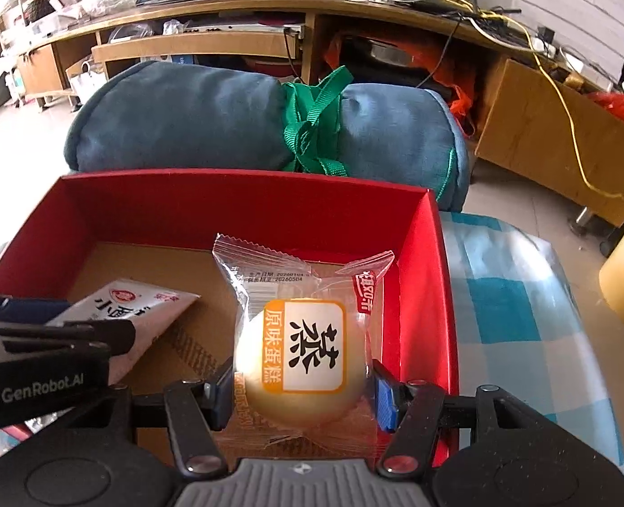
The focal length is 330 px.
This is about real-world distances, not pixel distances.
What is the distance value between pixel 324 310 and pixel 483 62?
831 millimetres

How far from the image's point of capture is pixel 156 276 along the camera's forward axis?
22.7 cm

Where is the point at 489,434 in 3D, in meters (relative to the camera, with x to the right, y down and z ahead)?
(0.040, 0.039, 0.058)

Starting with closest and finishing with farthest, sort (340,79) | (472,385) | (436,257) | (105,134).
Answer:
1. (436,257)
2. (472,385)
3. (105,134)
4. (340,79)

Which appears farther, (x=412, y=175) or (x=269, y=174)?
(x=412, y=175)

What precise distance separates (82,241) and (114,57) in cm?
86.0

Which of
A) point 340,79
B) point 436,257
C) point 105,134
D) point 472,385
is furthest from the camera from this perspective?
point 340,79

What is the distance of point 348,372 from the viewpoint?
0.108 meters

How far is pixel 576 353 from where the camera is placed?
18.5cm

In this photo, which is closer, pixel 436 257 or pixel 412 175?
pixel 436 257

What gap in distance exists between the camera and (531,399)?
0.171 meters

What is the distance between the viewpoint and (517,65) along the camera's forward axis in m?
0.464

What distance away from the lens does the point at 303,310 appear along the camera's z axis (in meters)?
0.114

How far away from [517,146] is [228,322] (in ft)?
2.177

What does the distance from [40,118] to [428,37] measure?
165.0 centimetres

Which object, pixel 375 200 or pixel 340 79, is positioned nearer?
pixel 375 200

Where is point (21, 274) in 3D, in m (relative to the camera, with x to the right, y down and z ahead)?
(-0.209, 0.008, 0.174)

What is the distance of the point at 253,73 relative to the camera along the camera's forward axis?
333 millimetres

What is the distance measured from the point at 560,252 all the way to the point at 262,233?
780mm

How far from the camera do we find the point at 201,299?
216mm

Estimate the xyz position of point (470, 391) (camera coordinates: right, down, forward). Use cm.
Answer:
(9.9, 8.3, 17.8)

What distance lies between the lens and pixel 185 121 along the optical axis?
0.239 m

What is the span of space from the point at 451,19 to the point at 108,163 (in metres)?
0.659
